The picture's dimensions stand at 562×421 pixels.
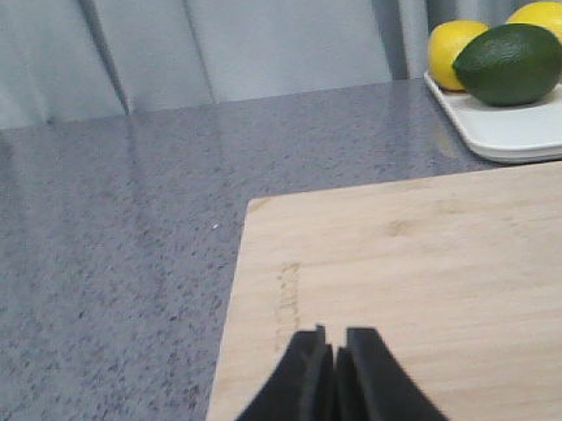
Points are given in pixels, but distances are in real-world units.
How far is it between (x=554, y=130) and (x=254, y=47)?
32.3cm

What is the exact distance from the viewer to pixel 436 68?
22.35 inches

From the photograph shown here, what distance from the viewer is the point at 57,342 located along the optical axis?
0.297 m

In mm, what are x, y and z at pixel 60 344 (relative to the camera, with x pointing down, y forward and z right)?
(60, 296, -98)

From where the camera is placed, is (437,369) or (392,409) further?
(437,369)

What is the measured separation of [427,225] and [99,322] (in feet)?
0.537

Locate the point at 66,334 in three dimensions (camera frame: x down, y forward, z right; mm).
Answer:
(57, 303, -98)

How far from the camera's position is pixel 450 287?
0.257 meters

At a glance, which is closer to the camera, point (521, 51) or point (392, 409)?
point (392, 409)

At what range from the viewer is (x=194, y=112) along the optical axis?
25.89 inches

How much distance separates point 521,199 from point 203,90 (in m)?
0.423

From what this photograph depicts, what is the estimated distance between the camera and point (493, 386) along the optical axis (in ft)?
0.656

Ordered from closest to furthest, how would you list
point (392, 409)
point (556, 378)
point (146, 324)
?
point (392, 409) → point (556, 378) → point (146, 324)

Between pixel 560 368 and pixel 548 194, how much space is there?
14.4cm

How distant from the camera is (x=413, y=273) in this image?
0.273 meters

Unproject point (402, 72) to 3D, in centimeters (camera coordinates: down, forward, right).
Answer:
(-14.7, 67.0, 12.9)

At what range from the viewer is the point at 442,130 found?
495 millimetres

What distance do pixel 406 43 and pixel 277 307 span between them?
0.460m

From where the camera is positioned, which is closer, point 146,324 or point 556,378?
point 556,378

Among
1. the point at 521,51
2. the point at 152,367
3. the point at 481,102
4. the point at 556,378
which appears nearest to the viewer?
the point at 556,378

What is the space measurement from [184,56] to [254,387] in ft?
1.636

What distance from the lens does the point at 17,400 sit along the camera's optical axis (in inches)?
10.34

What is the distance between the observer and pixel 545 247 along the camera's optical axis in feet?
0.903
